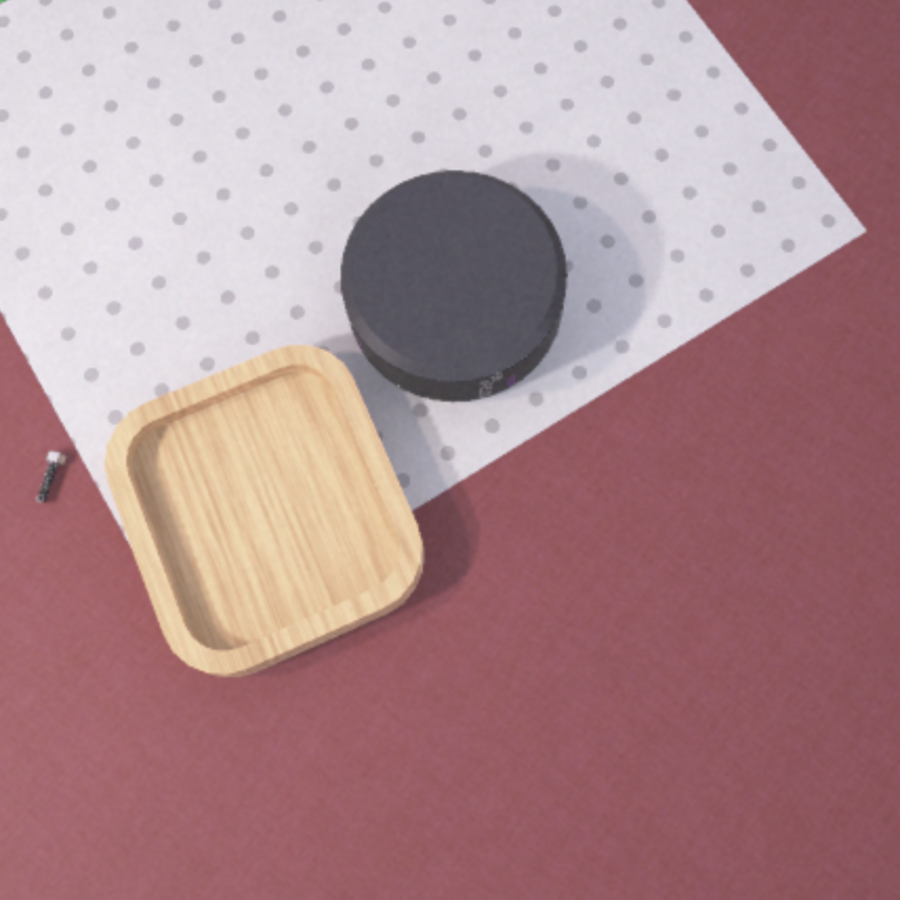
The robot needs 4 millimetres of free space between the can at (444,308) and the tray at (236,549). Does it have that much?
yes

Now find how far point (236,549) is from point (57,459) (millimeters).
78

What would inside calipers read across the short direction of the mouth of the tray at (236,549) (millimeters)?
82

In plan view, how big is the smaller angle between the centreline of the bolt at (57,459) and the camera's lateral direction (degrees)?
76

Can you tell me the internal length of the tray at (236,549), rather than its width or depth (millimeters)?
91

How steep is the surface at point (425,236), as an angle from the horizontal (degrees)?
0

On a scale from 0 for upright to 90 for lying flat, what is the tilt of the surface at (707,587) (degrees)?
90

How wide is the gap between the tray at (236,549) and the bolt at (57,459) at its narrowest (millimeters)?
20

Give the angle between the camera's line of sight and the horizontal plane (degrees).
76

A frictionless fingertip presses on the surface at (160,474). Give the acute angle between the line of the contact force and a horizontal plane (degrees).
90

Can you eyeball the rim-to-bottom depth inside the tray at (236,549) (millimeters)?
10

